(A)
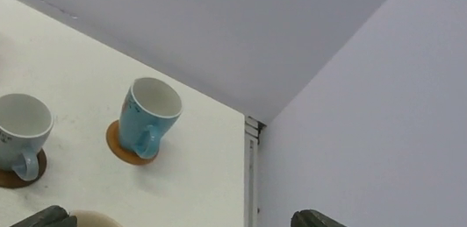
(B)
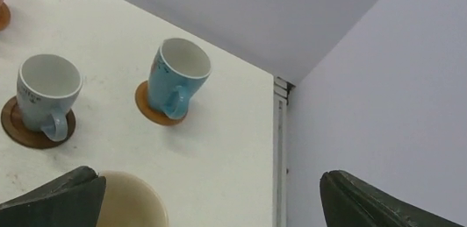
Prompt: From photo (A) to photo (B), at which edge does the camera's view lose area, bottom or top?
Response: top

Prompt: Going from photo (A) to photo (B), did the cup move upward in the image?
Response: yes

